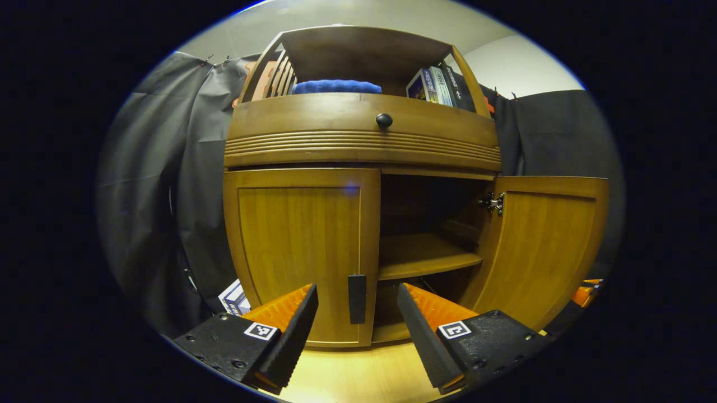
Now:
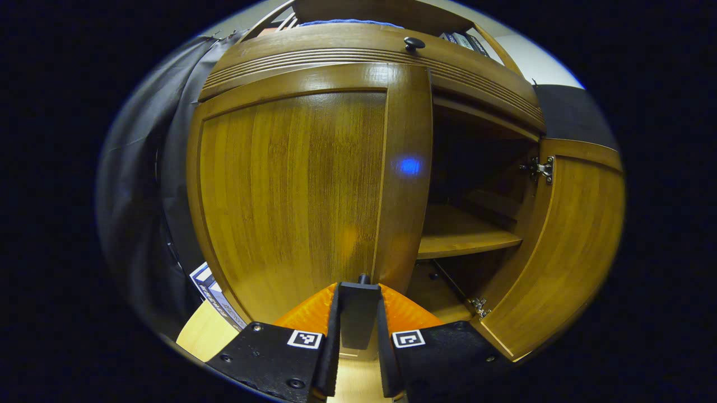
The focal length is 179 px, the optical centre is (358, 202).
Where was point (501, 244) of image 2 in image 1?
[462, 264]
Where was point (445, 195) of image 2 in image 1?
[425, 224]
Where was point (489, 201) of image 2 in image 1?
[459, 228]
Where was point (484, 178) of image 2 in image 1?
[454, 210]
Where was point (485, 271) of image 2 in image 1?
[461, 285]
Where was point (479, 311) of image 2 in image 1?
hidden
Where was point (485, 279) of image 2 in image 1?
[462, 291]
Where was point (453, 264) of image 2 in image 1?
[438, 281]
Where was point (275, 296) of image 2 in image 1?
hidden
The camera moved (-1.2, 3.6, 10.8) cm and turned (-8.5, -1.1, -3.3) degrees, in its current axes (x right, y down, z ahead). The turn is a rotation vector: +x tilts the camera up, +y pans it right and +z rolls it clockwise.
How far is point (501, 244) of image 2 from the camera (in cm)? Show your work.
Match in image 1: (462, 264)
Lens distortion: too large to triangulate
Estimated depth ≈ 21.0 cm
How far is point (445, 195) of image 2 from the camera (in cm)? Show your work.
Match in image 1: (425, 224)
Lens distortion: too large to triangulate
Estimated depth ≈ 47.2 cm
